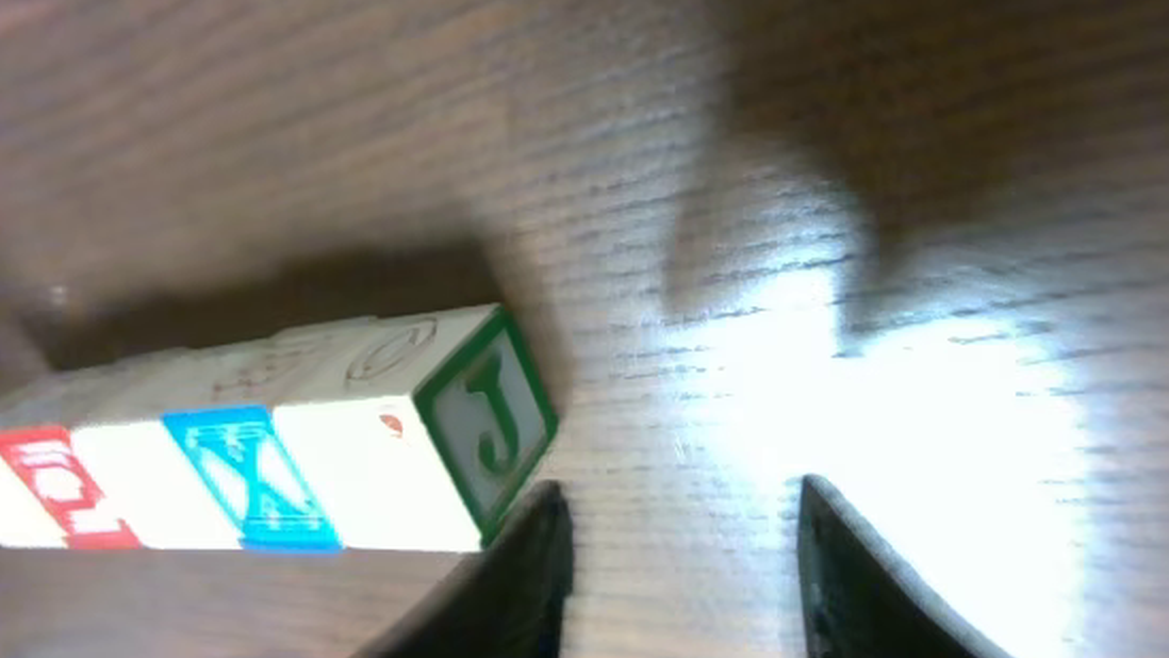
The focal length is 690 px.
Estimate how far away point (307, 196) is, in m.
0.128
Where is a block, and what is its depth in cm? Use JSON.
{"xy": [416, 422], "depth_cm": 10.2}
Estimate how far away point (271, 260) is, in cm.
13.8
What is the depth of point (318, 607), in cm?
19.7
